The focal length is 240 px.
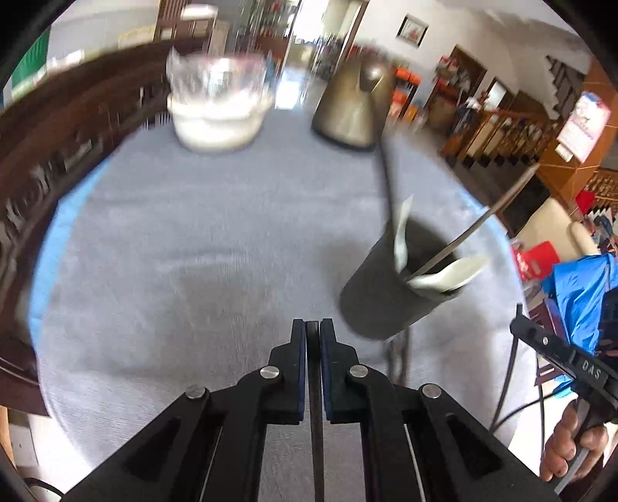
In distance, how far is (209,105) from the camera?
0.846ft

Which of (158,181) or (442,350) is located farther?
(158,181)

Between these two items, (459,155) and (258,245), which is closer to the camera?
(258,245)

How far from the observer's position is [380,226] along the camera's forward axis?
326 mm

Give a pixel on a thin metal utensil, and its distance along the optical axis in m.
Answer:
(483, 222), 0.161 m

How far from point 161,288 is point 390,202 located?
35.2cm

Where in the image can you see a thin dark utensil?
(316, 417)

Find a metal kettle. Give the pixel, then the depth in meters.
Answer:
(355, 108), 0.371 meters

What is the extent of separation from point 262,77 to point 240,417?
0.401 m

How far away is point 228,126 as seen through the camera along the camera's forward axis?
293 millimetres

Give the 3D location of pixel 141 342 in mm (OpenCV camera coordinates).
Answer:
(-142, 67, 159)

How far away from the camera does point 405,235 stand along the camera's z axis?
0.639 feet

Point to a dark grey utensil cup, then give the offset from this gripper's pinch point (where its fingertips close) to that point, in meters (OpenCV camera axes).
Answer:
(390, 285), offset (0.060, -0.019, 0.036)

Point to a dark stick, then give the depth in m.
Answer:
(388, 185), 0.405 m

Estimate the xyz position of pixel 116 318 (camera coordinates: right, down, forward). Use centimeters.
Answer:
(-17.5, 4.9, 16.0)

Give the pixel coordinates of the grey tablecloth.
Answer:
[201,239]

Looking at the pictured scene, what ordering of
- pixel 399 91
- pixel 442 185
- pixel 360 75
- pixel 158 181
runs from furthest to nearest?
pixel 399 91 > pixel 442 185 > pixel 360 75 > pixel 158 181

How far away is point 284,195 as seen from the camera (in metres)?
0.310

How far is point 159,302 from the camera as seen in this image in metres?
0.184

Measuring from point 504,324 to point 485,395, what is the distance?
144 millimetres

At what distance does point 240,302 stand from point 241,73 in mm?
309

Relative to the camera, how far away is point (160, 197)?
0.253 m

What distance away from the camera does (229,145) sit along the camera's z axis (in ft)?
1.086
